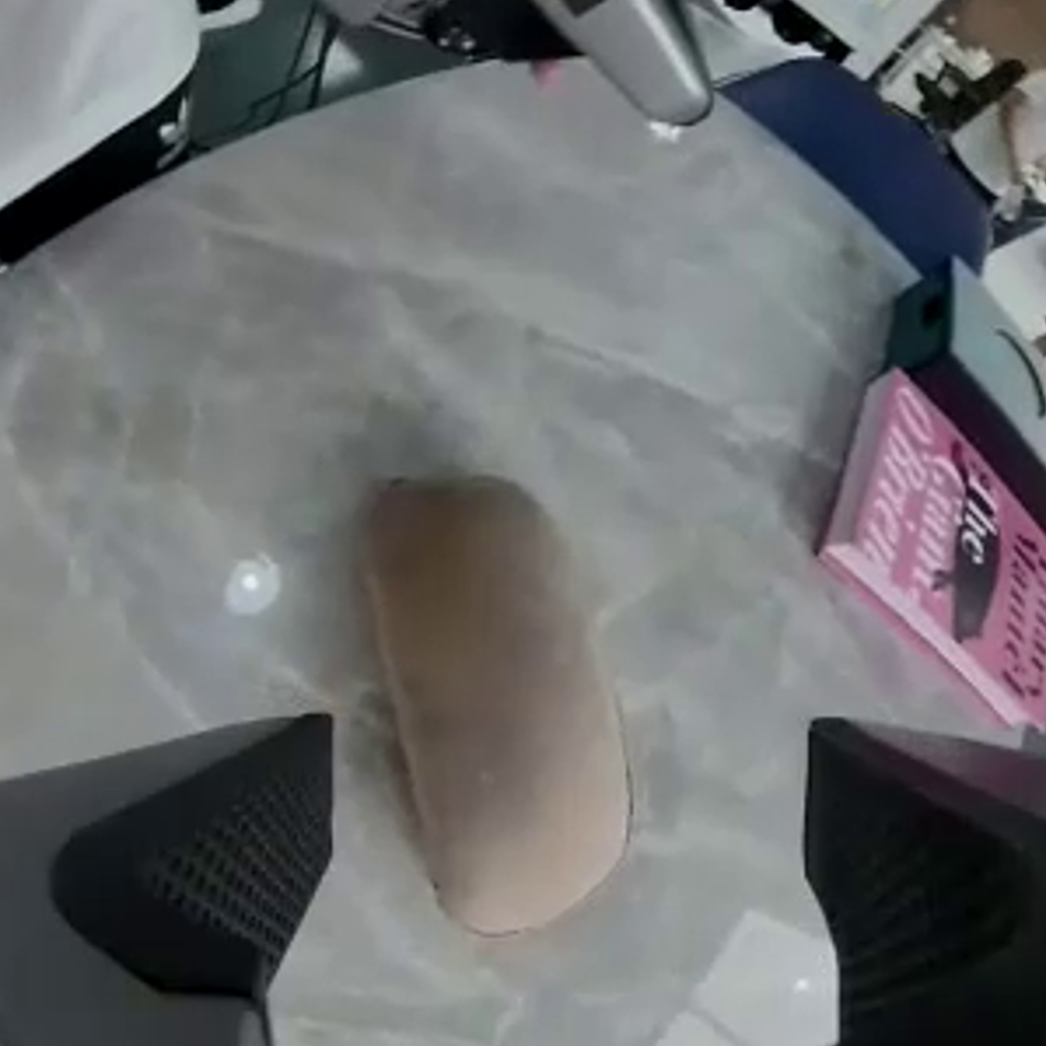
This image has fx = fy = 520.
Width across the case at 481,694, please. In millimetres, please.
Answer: From the image, the width of the case at 481,694 is estimated at 76 mm.
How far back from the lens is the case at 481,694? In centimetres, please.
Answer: The distance from the camera to the case at 481,694 is 17 cm.
